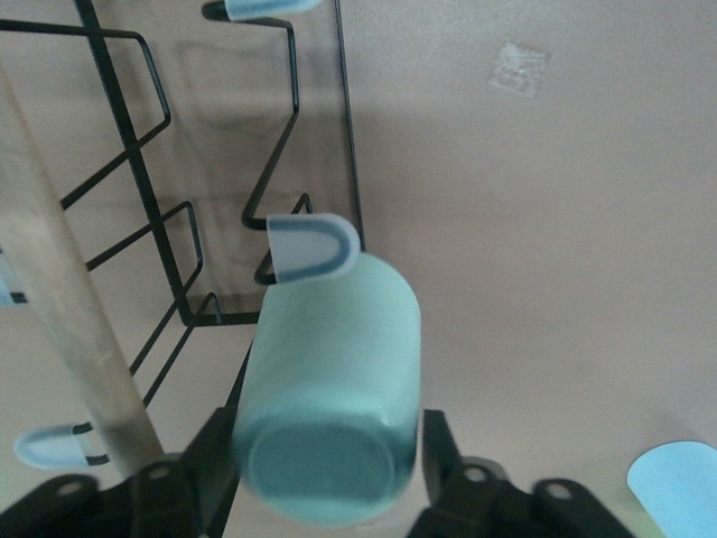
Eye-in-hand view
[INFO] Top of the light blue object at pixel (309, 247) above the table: 6 inches
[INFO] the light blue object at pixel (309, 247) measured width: 1 inch
